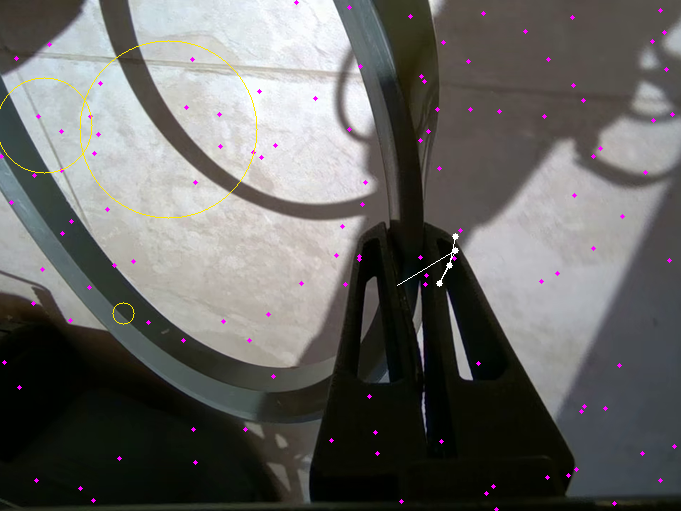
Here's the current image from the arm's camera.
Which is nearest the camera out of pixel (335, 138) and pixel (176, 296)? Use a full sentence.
In the comparison between pixel (335, 138) and pixel (176, 296), the closer to the camera is pixel (335, 138).
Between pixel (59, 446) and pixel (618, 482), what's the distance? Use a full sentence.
A string stretched from pixel (59, 446) to pixel (618, 482) would measure 0.639 m.
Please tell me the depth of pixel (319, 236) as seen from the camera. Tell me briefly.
The image puts pixel (319, 236) at a depth of 0.402 m.
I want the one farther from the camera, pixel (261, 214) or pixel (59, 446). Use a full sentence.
Of pixel (261, 214) and pixel (59, 446), the more distant from the viewpoint is pixel (59, 446).
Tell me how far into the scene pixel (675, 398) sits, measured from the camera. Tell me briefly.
Pixel (675, 398) has a depth from the camera of 0.428 m.
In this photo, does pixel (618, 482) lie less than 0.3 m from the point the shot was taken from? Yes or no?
No.
